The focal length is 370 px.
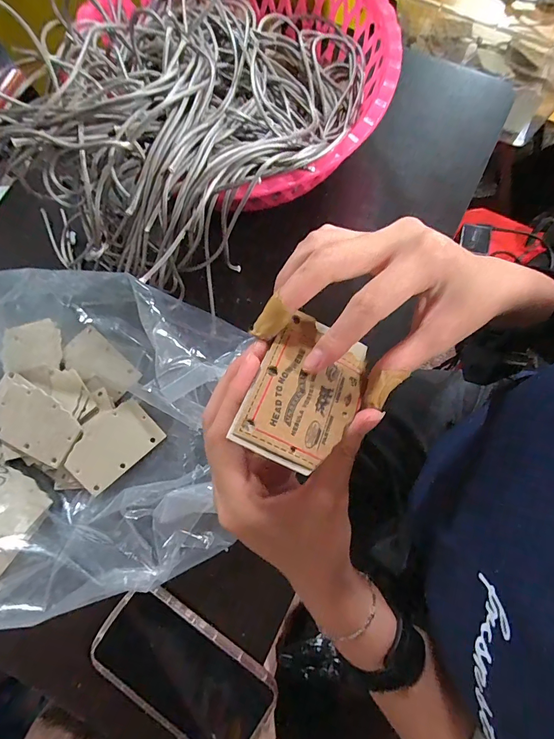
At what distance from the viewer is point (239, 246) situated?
0.40 m

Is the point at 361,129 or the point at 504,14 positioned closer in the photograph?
the point at 361,129

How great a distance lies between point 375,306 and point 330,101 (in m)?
0.33

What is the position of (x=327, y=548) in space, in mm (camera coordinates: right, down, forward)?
(28, 98, 193)

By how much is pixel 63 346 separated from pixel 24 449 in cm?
11.1

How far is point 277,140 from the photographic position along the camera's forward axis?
1.007 feet

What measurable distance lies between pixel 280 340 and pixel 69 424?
0.898 feet

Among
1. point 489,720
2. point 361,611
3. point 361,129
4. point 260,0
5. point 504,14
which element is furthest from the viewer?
point 504,14

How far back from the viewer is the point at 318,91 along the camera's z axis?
0.39 metres

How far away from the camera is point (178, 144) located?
0.997ft

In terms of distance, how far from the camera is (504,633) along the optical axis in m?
0.17

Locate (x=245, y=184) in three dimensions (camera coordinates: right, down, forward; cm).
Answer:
(-2.3, -14.7, 30.6)

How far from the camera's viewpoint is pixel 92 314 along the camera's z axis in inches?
13.26

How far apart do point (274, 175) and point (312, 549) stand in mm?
281

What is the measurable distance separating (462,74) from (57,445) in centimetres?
61.8

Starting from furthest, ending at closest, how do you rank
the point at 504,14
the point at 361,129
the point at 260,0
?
the point at 504,14 > the point at 260,0 > the point at 361,129

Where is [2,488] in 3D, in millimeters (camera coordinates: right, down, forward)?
(-245, 109, 345)

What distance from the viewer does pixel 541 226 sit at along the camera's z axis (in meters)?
0.67

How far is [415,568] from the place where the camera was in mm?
253

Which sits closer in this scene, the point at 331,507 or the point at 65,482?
the point at 331,507

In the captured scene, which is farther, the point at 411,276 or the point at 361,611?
the point at 361,611

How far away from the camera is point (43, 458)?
35.7 cm

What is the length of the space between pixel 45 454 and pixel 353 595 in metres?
0.30
